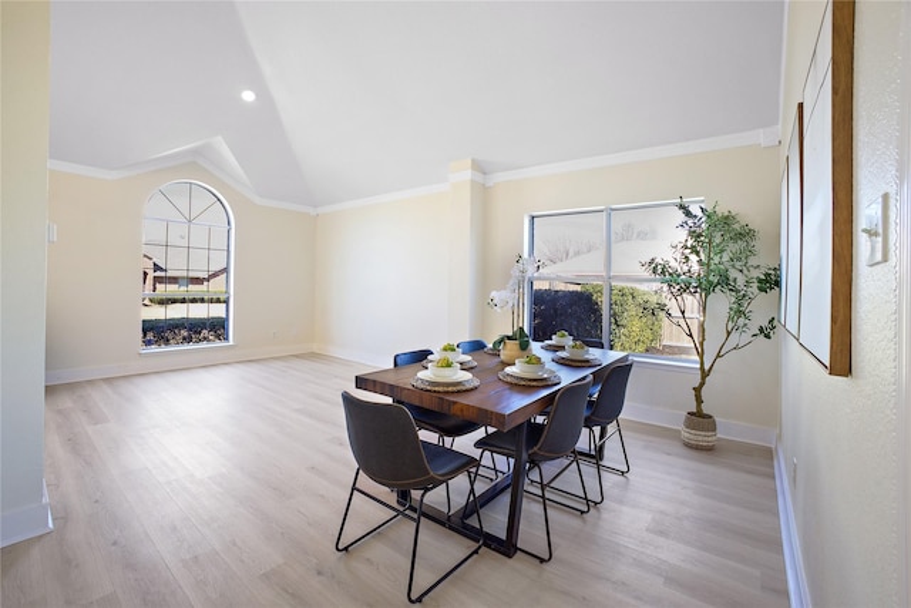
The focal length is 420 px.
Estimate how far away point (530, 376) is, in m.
2.299
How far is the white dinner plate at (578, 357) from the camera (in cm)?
285.5
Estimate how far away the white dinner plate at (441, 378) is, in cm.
212.9
